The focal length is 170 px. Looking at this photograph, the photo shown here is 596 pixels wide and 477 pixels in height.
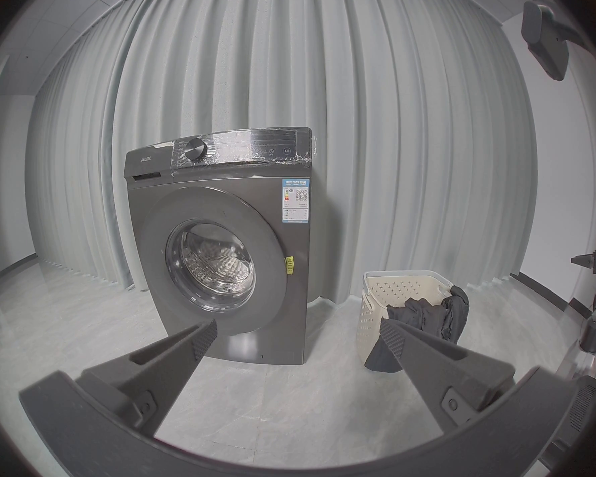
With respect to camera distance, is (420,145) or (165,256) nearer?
(165,256)

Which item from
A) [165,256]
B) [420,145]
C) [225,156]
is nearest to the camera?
[225,156]

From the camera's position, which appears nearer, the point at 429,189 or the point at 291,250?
the point at 291,250

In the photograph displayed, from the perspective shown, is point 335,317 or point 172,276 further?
point 335,317

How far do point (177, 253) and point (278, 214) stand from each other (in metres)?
0.373

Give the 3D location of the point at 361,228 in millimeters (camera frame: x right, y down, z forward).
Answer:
(365, -56, 969)

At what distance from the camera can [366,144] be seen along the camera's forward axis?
82.7 centimetres

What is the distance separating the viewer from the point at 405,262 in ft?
3.095

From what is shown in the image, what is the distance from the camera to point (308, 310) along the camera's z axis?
1.001 meters

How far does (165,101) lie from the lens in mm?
654

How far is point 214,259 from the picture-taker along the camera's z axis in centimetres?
58.2

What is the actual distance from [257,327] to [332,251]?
1.983ft

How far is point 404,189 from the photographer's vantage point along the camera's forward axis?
34.09 inches

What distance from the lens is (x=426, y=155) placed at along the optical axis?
0.759m

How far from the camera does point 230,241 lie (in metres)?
0.539

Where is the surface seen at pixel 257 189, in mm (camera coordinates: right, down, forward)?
(-100, -121, 420)

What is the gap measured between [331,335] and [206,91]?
1458 mm

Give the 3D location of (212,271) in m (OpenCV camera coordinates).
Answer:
(-0.317, 0.123, 0.600)

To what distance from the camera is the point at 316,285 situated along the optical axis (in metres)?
1.037

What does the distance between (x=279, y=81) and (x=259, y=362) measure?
1306mm

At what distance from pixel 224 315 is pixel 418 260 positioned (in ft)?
3.717

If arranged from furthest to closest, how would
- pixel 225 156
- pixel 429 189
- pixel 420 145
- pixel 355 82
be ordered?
pixel 429 189 → pixel 420 145 → pixel 355 82 → pixel 225 156

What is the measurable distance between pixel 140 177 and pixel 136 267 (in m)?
0.944
